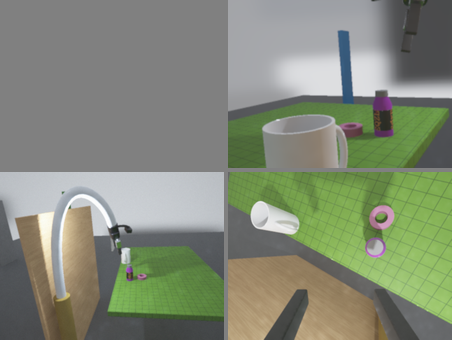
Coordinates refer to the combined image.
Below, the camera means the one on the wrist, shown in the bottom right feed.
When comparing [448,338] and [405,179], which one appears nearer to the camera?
[405,179]

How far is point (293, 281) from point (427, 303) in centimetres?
72.2

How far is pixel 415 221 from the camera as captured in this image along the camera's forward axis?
0.266m

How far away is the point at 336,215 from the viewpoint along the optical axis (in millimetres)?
336

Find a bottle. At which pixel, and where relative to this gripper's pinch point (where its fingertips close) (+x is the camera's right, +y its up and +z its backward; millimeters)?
(375, 247), offset (68, 64, -79)

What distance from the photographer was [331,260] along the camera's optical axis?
107.5 centimetres

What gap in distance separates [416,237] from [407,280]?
0.113 metres

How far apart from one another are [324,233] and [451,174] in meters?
0.345

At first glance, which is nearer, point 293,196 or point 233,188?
point 293,196

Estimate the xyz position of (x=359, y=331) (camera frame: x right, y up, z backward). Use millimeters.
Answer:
(107, -405, -564)

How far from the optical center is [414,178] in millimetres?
263

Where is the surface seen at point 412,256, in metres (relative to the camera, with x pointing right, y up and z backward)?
(0.188, -0.001, -0.273)

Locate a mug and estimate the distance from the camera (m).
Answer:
(273, 219), 0.293 m

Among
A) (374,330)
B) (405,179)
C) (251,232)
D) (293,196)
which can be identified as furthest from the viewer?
(251,232)

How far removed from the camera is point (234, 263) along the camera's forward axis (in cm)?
65.2

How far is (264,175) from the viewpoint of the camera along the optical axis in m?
0.431

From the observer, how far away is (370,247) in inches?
8.13

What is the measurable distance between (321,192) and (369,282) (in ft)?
2.722

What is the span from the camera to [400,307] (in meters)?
0.884
